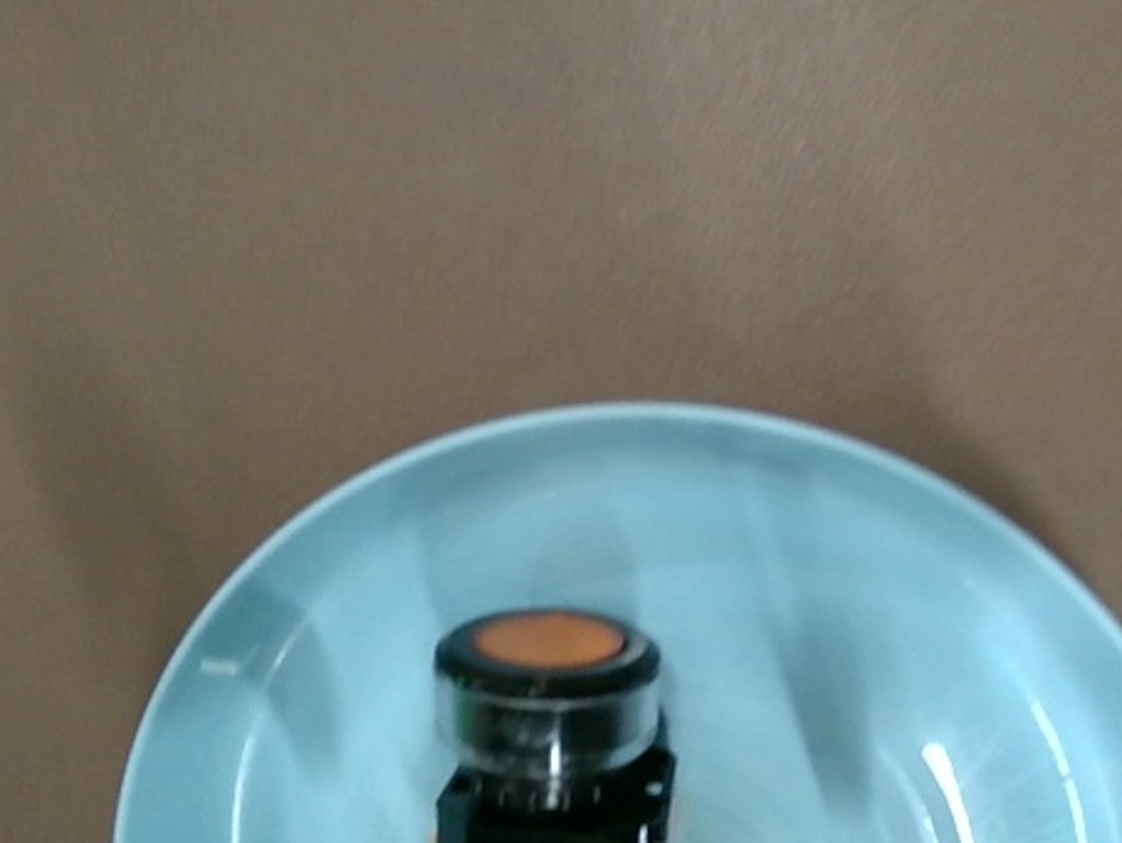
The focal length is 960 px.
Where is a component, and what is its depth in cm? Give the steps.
Location: (552, 812)
Edge pixels: (438, 826), (662, 842)
Apparent span = sqrt((662 - 438)**2 + (842 - 826)**2) = 225 px
True span ~ 3.5 cm
Distance from the camera = focal length * true span / apparent span = 960 * 3.5 / 225 = 14.9 cm
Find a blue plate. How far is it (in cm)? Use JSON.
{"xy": [898, 686], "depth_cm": 16.1}
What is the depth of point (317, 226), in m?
0.156
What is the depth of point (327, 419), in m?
0.163
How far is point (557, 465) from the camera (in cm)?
15.4
